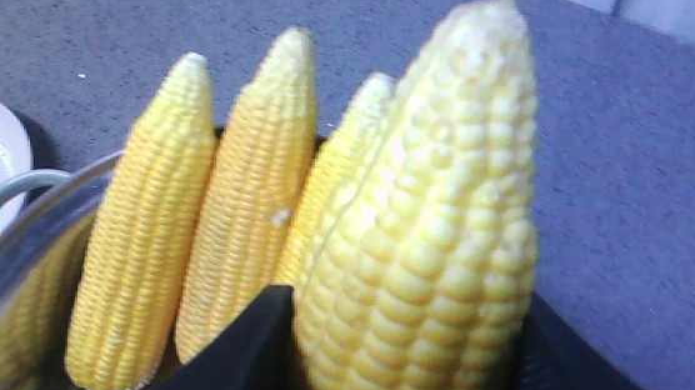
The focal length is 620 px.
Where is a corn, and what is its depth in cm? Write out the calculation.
Position in the image: (140, 240)
Edges: (98, 215), (191, 237)
Apparent size = √((191 − 98)² + (237 − 215)²) = 96 px
Actual size ≈ 4.1 cm
Depth = focal length × actual size / apparent size = 620 × 4.1 / 96 = 26.5 cm
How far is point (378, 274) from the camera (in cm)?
9.3
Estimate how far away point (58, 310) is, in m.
0.31
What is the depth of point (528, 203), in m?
0.10
